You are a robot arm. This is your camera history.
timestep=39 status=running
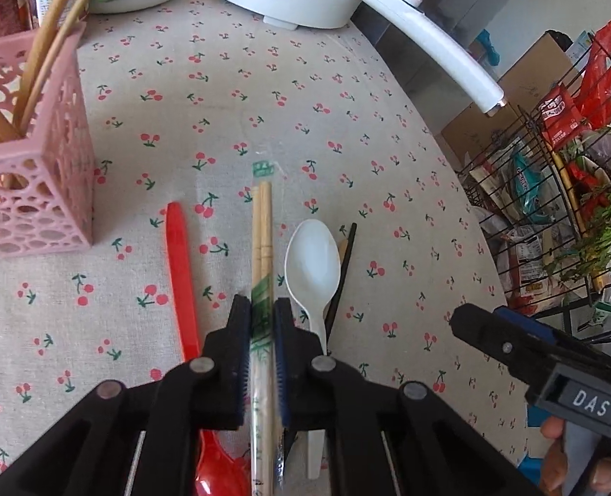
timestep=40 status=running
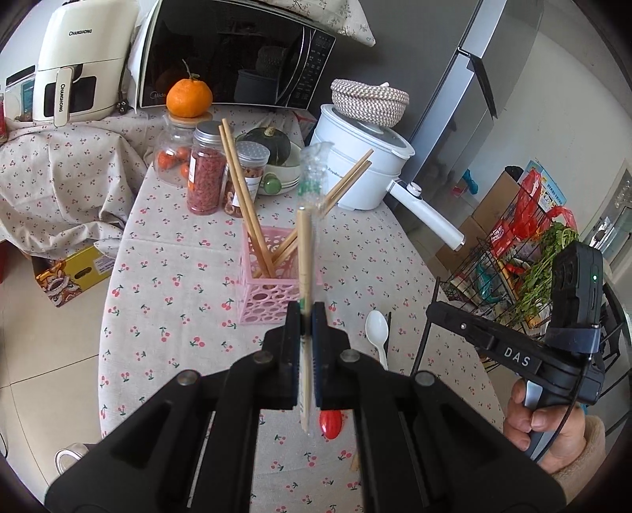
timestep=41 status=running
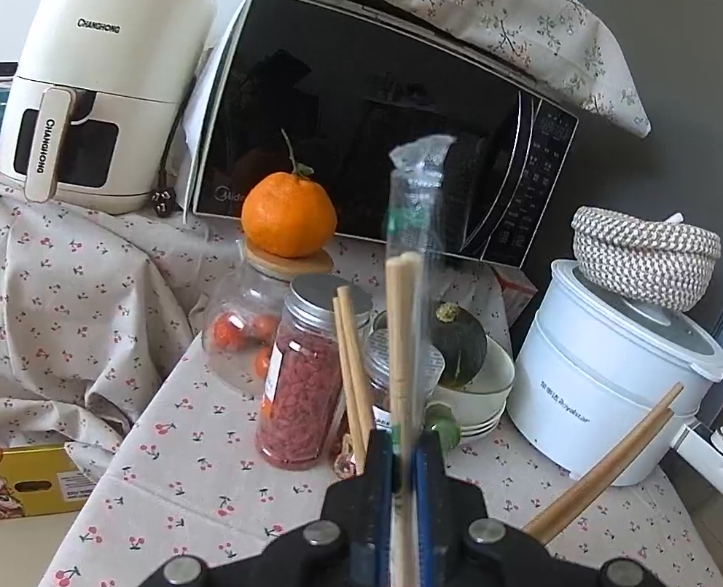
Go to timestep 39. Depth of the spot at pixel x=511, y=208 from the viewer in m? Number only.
0.374
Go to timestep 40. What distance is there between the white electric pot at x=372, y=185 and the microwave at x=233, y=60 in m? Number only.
0.409
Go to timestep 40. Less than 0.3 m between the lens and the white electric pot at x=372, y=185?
Nope
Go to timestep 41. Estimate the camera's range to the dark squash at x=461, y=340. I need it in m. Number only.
0.400
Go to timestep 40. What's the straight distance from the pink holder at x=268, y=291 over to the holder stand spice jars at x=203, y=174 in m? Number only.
0.206
